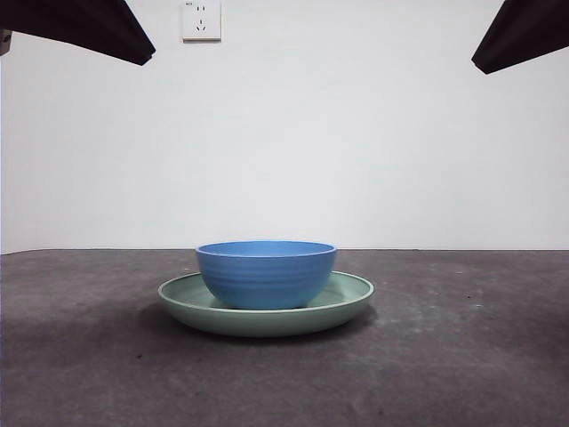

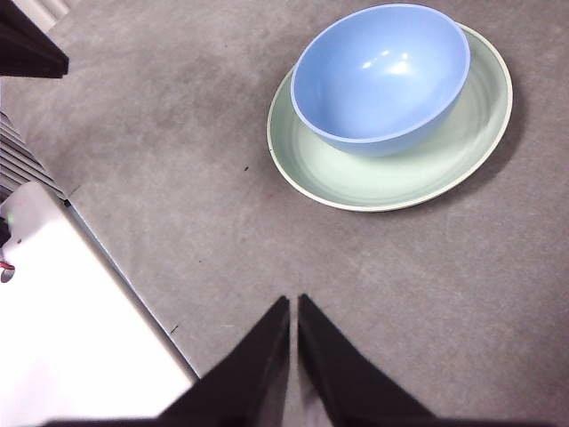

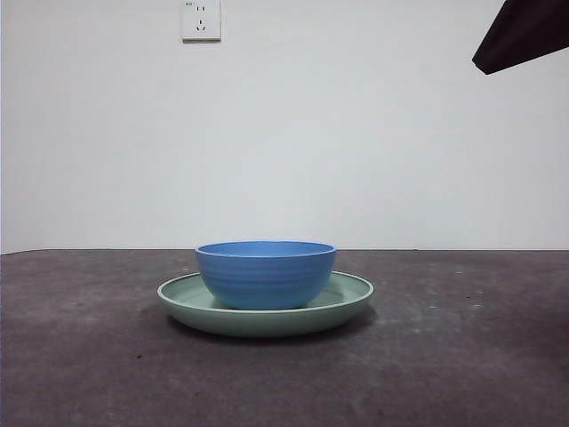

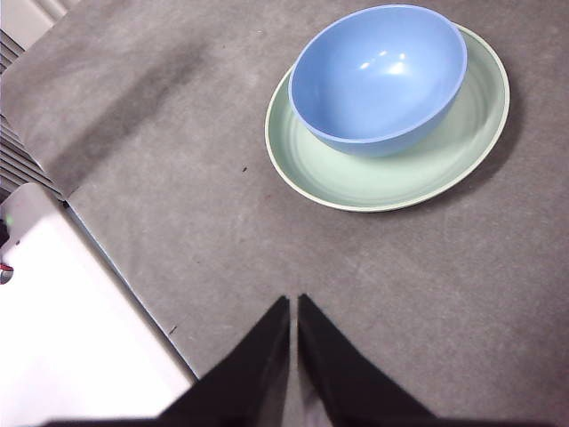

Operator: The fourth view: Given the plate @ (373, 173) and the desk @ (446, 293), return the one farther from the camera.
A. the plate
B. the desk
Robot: A. the plate
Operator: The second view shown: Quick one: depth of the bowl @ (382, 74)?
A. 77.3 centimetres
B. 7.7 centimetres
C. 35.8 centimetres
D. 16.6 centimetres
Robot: C. 35.8 centimetres
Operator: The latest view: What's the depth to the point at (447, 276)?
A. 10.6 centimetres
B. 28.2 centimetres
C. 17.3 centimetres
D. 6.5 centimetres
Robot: B. 28.2 centimetres
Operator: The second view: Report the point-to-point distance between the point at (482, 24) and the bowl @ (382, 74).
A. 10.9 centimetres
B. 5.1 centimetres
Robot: A. 10.9 centimetres
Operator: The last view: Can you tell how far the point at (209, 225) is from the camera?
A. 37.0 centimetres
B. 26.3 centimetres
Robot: A. 37.0 centimetres
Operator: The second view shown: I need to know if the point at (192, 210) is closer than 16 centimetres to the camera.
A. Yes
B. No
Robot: B. No
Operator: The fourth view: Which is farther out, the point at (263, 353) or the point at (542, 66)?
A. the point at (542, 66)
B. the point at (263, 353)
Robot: A. the point at (542, 66)
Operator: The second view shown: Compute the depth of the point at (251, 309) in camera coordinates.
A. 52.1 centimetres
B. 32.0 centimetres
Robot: B. 32.0 centimetres
